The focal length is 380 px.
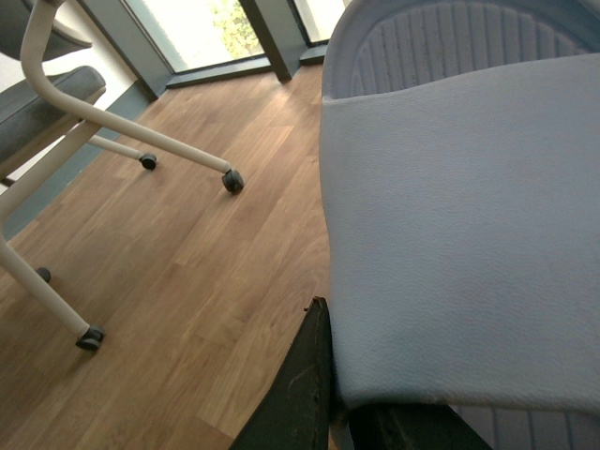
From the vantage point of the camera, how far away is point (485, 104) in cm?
8.2

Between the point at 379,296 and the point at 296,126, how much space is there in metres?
1.065

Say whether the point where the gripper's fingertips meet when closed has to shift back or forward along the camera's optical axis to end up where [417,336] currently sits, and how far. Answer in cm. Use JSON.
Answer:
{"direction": "back", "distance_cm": 3.7}

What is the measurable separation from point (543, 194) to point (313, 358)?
52 millimetres

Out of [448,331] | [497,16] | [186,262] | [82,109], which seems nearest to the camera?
[448,331]

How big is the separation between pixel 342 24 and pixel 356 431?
11.4 centimetres

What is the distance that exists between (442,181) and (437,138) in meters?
0.012

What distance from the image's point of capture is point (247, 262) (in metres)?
0.805

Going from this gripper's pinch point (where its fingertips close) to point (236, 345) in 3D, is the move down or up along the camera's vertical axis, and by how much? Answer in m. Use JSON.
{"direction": "down", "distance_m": 0.189}

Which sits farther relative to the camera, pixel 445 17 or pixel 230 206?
pixel 230 206

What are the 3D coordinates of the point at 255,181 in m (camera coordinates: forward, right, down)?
(0.988, -0.116, -0.129)

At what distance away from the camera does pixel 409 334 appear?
2.57 inches

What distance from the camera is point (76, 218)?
1.287m

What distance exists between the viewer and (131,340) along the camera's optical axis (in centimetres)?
80.6

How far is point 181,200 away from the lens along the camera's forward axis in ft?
3.564

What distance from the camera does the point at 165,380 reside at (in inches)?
27.63

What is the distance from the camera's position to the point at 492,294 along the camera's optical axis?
6.3cm

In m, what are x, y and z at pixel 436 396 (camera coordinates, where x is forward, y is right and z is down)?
(0.060, 0.022, 0.027)

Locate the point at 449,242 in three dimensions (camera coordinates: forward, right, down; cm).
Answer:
(6.9, 2.8, 0.2)

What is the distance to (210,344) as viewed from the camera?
71.0cm

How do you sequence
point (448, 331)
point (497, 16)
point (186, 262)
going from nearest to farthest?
point (448, 331) < point (497, 16) < point (186, 262)

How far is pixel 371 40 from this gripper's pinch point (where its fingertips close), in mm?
86

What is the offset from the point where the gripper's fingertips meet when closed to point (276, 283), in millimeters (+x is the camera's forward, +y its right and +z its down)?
(630, -55, 83)

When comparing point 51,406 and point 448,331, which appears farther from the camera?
point 51,406

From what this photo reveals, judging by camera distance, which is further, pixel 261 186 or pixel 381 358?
pixel 261 186

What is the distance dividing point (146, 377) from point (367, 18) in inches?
30.42

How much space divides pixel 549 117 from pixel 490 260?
0.035 meters
